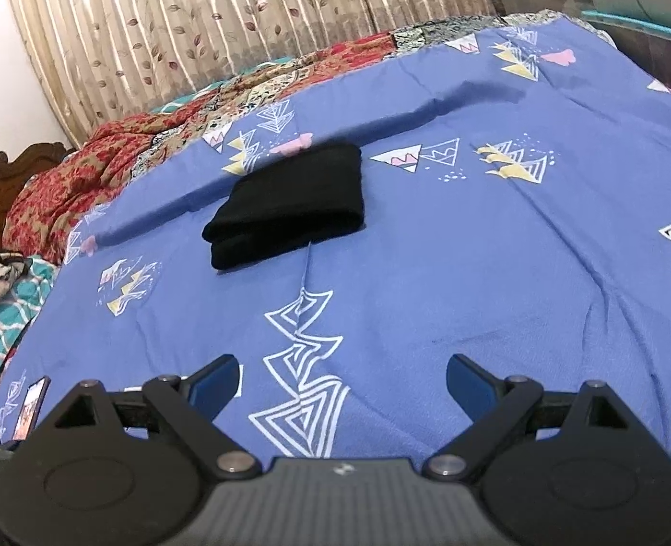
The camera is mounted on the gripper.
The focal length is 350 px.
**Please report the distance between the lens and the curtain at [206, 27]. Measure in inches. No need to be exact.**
43

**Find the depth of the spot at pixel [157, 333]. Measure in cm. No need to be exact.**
39

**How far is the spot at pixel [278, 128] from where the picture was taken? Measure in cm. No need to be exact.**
66

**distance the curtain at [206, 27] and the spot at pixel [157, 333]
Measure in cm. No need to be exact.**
129

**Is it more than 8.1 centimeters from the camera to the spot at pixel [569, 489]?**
No.

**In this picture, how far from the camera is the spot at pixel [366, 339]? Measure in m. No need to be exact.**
0.28

